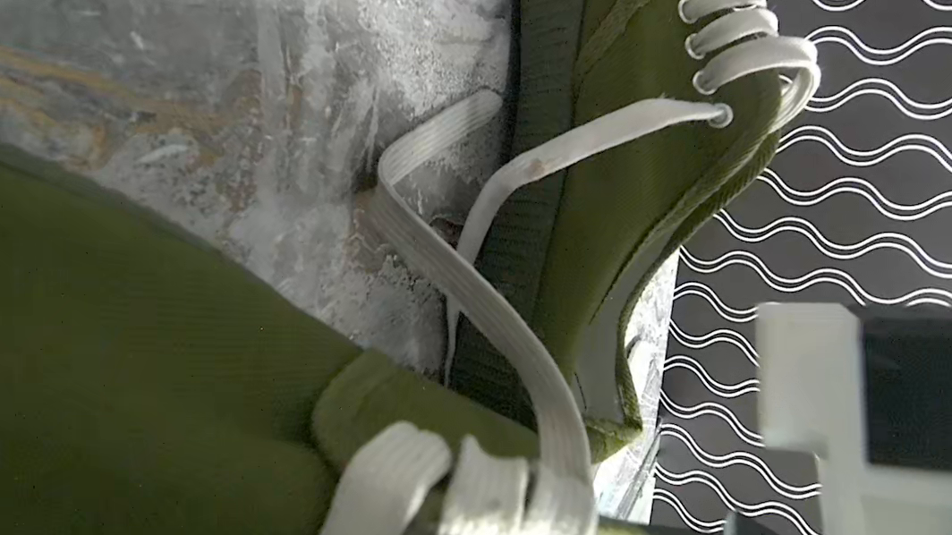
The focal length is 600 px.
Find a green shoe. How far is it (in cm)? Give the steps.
Position in the image: (636, 30)
Opposite edges: (520, 82), (779, 134)
Size in the image = √((779 - 520)² + (134 - 82)²) = 264 px
True size ≈ 9.2 cm
Distance = focal length · true size / size in the image = 600 · 9.2 / 264 = 20.9 cm
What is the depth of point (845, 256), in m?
0.583
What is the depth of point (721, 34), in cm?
20.1
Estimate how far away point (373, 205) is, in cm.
17.2
